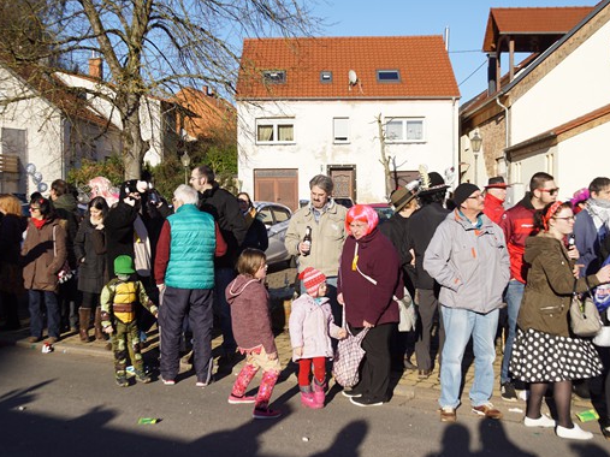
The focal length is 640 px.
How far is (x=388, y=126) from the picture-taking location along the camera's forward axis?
33760mm

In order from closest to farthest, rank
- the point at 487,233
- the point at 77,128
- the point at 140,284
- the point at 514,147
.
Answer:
the point at 487,233 < the point at 140,284 < the point at 77,128 < the point at 514,147

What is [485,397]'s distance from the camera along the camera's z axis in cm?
564

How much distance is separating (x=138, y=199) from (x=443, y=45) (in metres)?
32.4

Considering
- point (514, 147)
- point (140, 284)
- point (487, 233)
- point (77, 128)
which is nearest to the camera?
point (487, 233)

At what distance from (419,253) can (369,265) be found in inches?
45.5

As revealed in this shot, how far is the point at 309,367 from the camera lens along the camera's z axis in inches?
238

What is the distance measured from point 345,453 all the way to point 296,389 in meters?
1.79

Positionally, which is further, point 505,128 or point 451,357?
point 505,128

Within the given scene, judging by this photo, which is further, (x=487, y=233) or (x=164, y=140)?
(x=164, y=140)

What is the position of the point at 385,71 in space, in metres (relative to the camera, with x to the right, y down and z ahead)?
(4.41, -8.59, 34.80)

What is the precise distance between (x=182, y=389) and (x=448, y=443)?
2.81 meters

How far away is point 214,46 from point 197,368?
23.2 ft

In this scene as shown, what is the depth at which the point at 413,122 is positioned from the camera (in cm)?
3384

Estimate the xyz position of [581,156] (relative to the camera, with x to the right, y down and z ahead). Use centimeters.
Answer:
(933, -241, 2140)

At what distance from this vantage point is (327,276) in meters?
6.60

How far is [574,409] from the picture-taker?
5.74m

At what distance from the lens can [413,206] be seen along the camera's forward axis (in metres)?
7.05

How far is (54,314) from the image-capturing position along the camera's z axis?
8338 mm

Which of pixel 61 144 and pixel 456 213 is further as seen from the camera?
pixel 61 144

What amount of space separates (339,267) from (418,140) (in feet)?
93.7

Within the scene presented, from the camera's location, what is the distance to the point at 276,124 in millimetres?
33968

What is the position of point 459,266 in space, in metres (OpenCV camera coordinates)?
(1.31, 0.32, 5.42)
